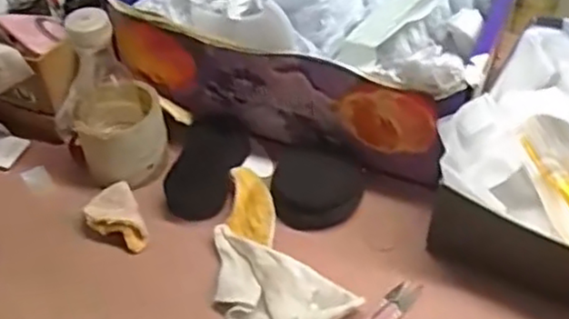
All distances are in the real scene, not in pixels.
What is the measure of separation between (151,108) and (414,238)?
29.7cm

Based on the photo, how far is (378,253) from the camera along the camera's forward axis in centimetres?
68.5

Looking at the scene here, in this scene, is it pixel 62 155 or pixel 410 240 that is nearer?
pixel 410 240

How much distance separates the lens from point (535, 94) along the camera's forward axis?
2.537 feet

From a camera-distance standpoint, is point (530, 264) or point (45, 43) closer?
point (530, 264)

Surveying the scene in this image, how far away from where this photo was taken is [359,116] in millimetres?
705

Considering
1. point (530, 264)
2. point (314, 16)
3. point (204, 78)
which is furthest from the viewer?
point (204, 78)

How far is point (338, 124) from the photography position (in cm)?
72.0

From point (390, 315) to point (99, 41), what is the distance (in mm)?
365

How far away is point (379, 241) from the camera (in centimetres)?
69.2

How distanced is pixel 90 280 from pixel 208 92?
0.23m

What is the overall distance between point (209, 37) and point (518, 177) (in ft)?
1.11

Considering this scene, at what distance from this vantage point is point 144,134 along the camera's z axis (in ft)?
2.32

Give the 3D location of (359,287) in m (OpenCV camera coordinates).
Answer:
(0.071, 0.122, 0.665)

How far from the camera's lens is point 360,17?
0.73 m

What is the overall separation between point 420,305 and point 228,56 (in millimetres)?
312

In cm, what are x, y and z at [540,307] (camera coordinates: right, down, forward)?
(23.2, 13.4, 62.9)

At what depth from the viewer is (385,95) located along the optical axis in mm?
671

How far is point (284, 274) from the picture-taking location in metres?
0.65

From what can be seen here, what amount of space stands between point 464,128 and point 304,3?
0.20 meters

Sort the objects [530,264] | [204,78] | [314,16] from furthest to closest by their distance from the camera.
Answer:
[204,78]
[314,16]
[530,264]

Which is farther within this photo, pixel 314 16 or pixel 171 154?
pixel 171 154

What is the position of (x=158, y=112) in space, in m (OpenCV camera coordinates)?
(-0.130, -0.049, 0.731)
